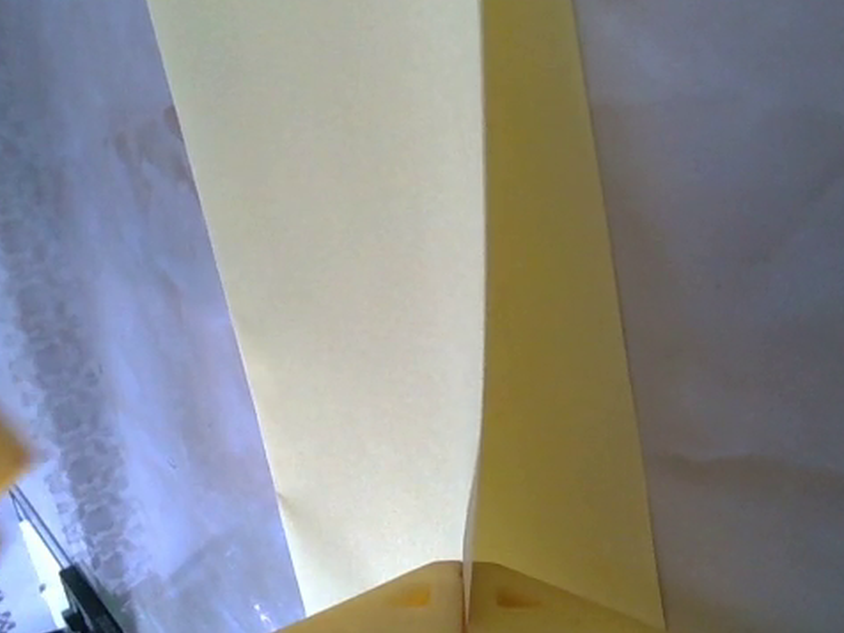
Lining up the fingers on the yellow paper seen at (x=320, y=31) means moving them 2.0cm left and 6.8cm up.
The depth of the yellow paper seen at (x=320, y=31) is 10.1cm.
